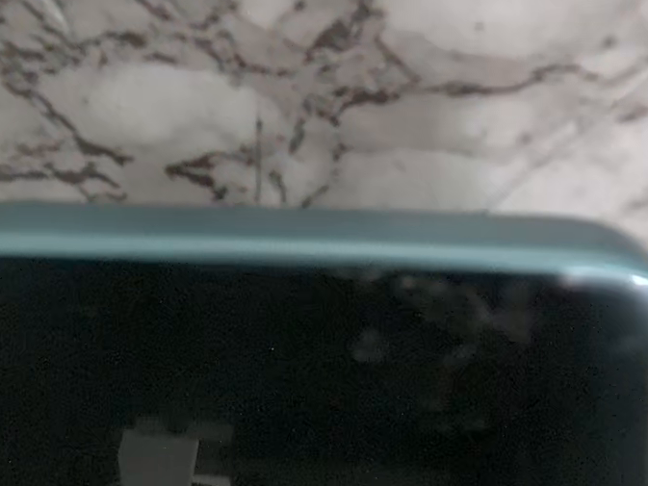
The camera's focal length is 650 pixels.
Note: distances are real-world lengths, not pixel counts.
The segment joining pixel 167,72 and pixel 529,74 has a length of 4.0 cm.
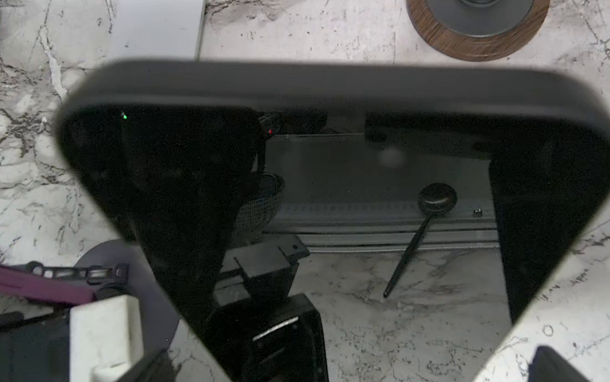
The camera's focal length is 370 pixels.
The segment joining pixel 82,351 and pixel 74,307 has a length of 2.7 cm.
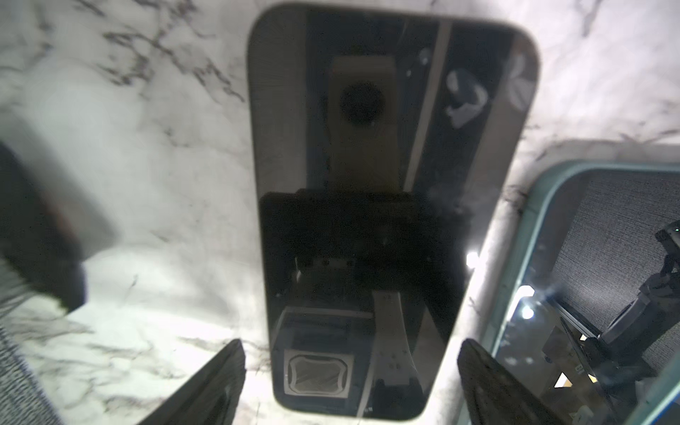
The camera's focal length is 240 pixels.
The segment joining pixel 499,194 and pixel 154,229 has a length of 11.8 cm.
